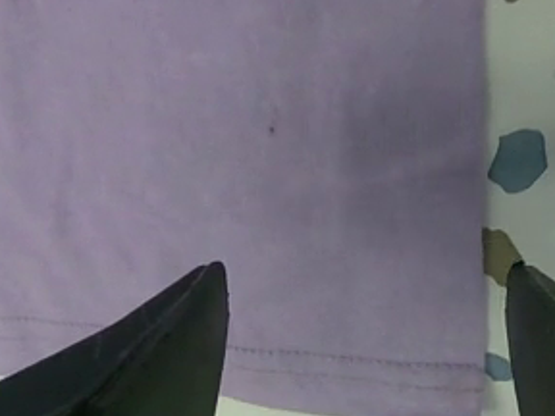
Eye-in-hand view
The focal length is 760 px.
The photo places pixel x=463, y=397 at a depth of 19.5 centimeters.
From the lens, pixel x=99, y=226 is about 21.3 centimeters away.
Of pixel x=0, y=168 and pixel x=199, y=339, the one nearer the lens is pixel x=199, y=339.
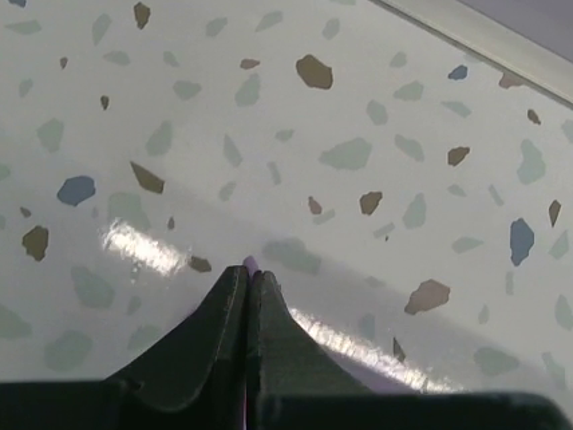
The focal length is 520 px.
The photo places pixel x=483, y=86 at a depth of 25.1 centimeters.
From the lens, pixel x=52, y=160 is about 21.8 centimeters away.
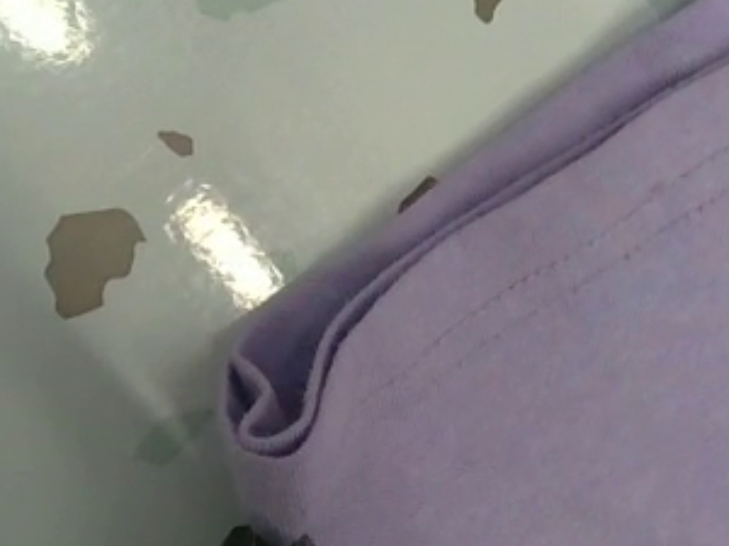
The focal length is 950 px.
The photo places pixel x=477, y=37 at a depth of 14.9 centimeters.
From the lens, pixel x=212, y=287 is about 14.1 centimeters away.
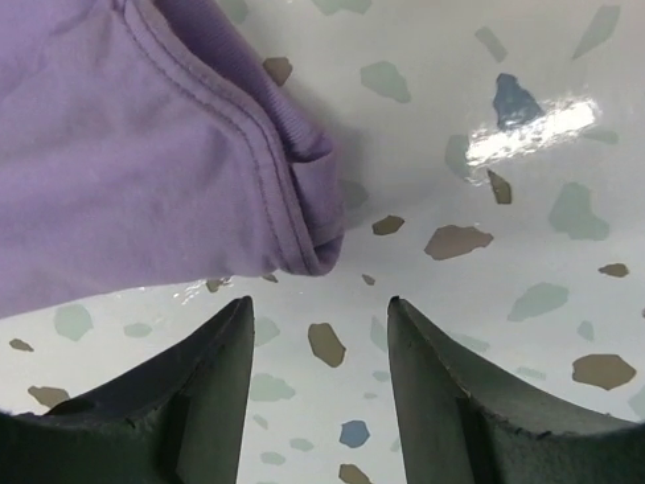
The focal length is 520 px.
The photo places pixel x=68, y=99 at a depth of 15.7 centimeters.
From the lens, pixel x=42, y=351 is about 21.3 centimeters away.
